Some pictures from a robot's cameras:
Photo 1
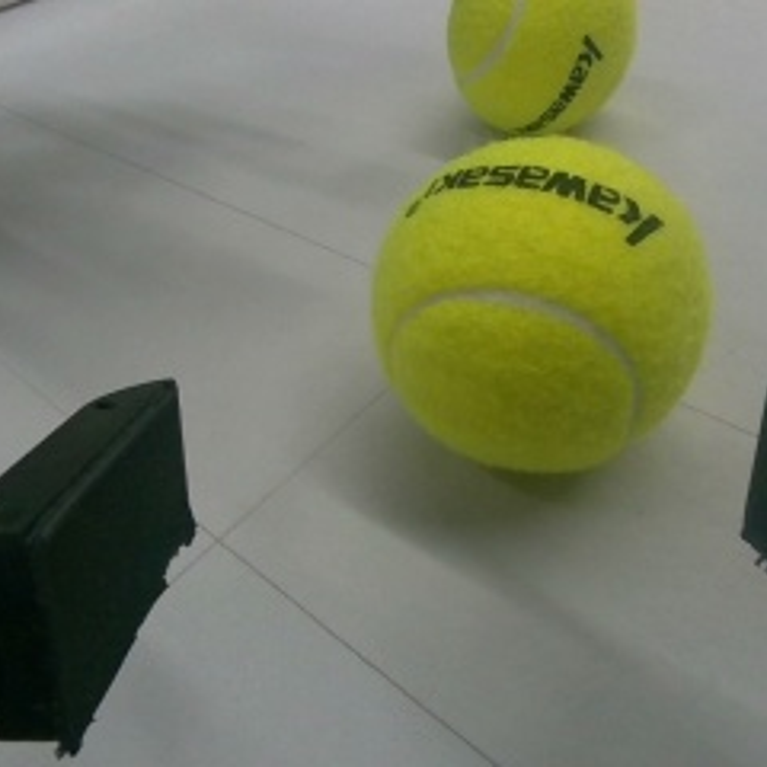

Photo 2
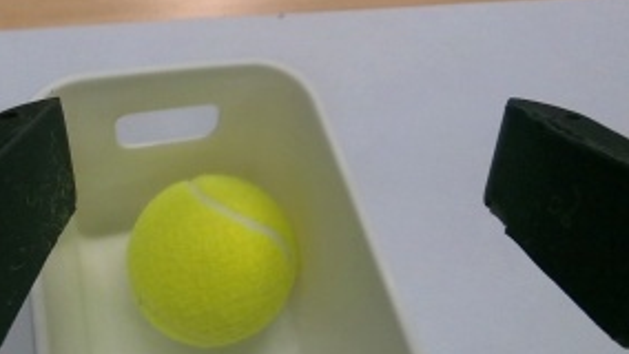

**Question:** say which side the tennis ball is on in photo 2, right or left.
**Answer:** Left

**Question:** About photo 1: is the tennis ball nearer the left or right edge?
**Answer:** Right

